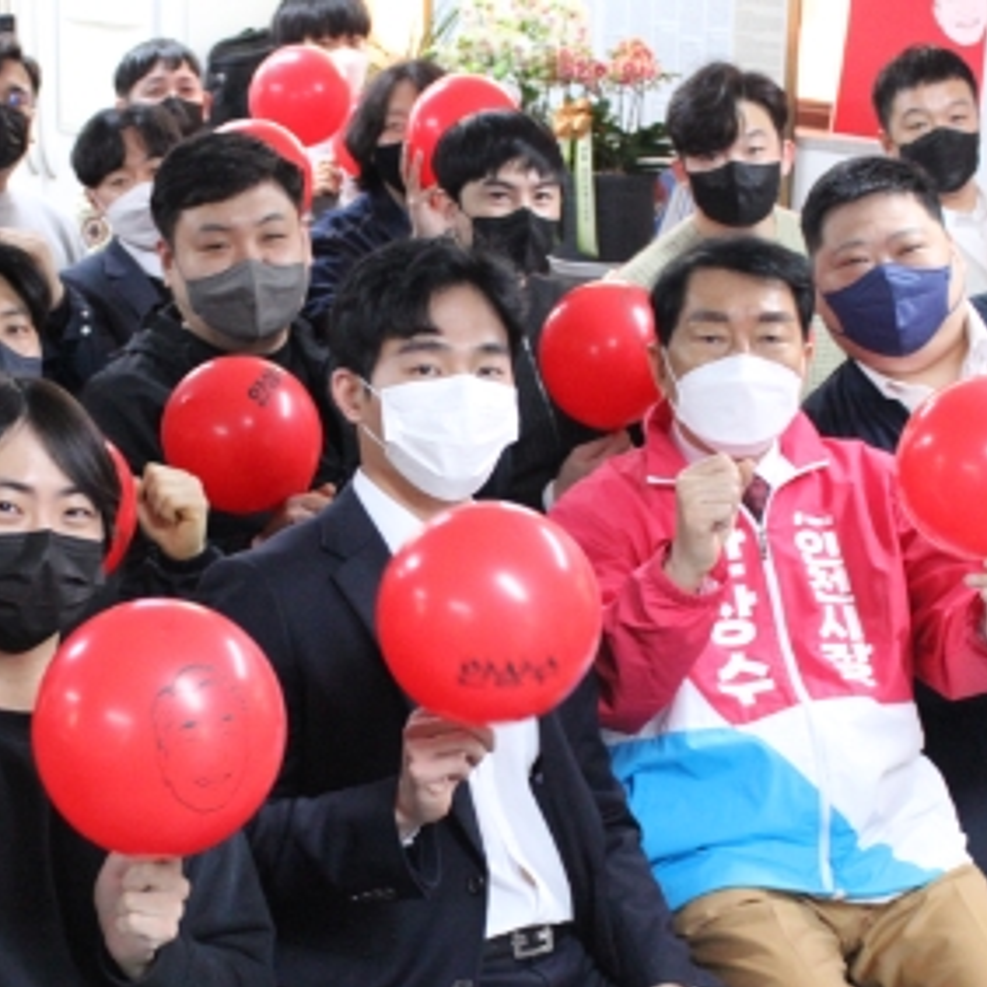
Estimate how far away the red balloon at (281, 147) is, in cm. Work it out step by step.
Opposite edges: (220, 126), (311, 206)
True span ≈ 27.8 cm
Span in pixels = √((311 − 220)² + (206 − 126)²) = 121 px
Focal length ≈ 1820 px
Depth = focal length × true span ÷ span in pixels = 1820 × 27.8 ÷ 121 = 418.1 cm
